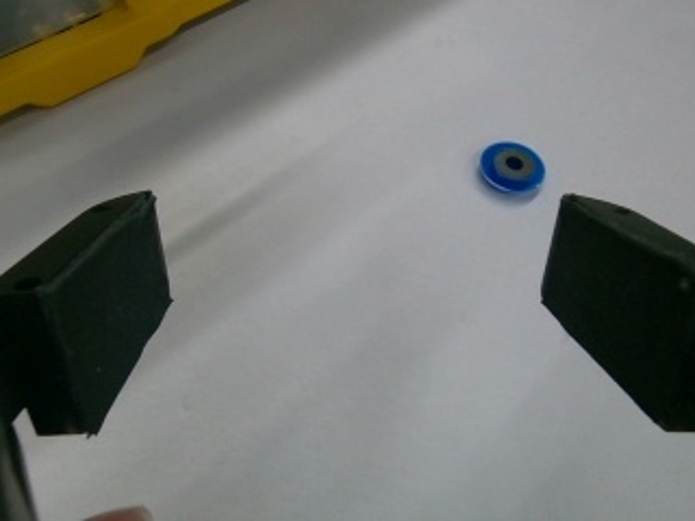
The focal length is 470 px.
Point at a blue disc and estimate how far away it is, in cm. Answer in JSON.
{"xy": [511, 166], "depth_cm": 21.8}
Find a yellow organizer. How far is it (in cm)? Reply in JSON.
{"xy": [70, 61], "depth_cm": 22.5}
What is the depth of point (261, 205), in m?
0.21
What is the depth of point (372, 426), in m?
0.16
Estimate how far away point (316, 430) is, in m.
0.16
